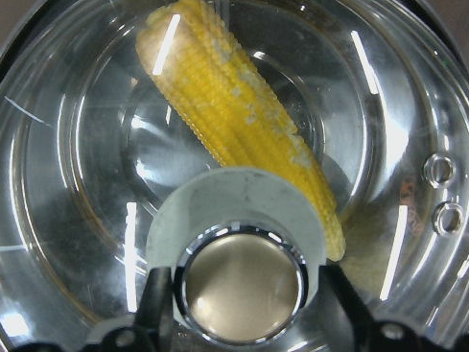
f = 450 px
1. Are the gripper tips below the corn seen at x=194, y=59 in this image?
Yes
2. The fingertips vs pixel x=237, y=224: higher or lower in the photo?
Lower
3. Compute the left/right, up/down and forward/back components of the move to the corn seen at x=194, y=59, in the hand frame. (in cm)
Left: 2.1 cm; up: 8.5 cm; forward: 7.8 cm
